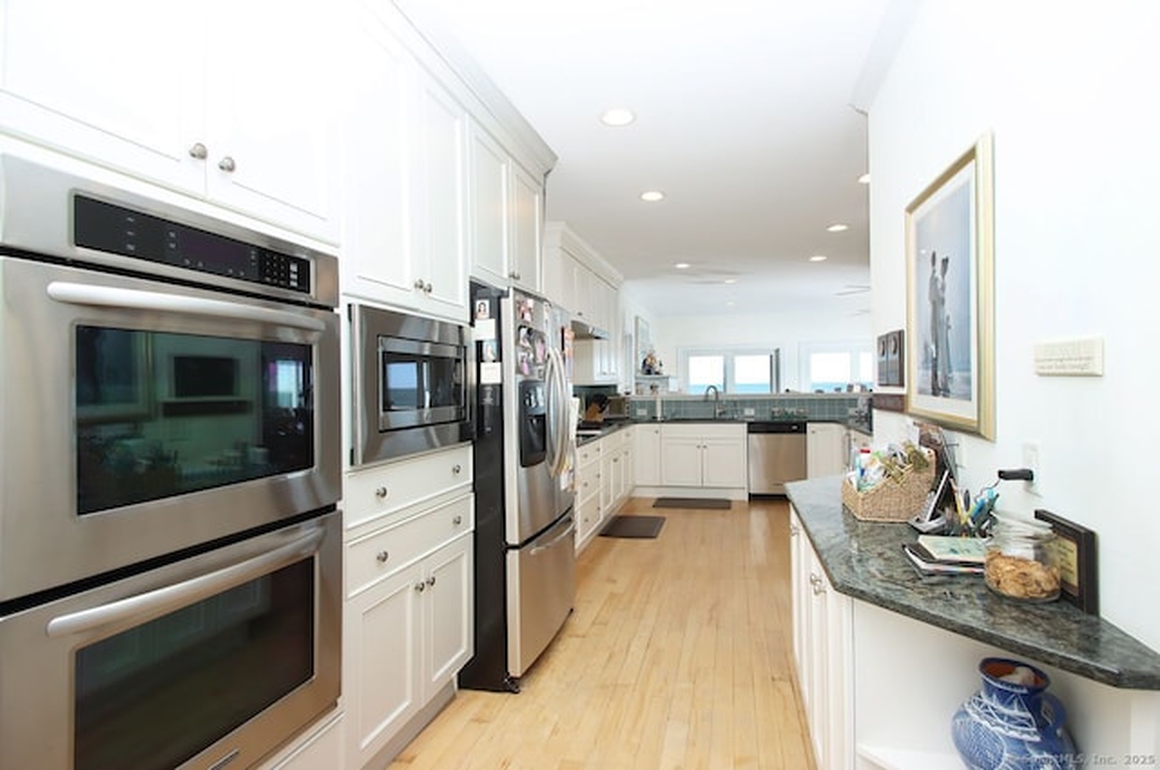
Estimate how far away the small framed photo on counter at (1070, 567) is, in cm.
113.5
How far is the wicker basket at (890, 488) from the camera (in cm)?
185.4
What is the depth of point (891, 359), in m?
2.440
